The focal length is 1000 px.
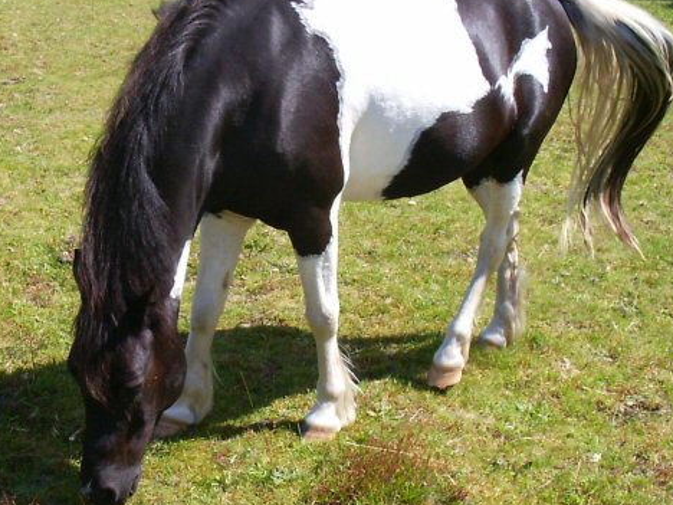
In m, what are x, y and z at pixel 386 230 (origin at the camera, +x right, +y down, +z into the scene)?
(0.35, -0.15, 7.09)

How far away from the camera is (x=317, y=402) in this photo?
4.63m

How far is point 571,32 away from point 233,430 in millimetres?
2624

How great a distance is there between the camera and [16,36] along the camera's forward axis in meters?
12.3

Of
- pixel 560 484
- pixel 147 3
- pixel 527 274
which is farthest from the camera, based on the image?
pixel 147 3

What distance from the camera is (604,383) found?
17.0 feet

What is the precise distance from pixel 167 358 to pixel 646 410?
2.50 metres

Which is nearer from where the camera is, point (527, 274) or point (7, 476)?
point (7, 476)

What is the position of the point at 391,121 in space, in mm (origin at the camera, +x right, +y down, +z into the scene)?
(243, -576, 4432)

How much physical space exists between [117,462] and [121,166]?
1.11 metres

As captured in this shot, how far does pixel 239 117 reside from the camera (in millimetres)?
3902

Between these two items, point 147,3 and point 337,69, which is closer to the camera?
point 337,69

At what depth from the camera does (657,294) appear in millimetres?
6194

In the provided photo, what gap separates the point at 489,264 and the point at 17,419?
2.48 m

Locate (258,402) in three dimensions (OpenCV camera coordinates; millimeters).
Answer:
(-384, 733, 4902)

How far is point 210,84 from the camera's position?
382cm

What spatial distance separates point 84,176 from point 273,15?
4185mm

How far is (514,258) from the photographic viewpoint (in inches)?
217

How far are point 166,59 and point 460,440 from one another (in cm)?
217

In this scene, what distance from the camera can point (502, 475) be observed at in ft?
14.3

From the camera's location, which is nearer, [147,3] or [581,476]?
[581,476]

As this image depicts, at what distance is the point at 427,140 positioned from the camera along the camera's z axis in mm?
4568

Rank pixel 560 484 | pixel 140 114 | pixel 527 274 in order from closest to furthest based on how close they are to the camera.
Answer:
pixel 140 114 → pixel 560 484 → pixel 527 274
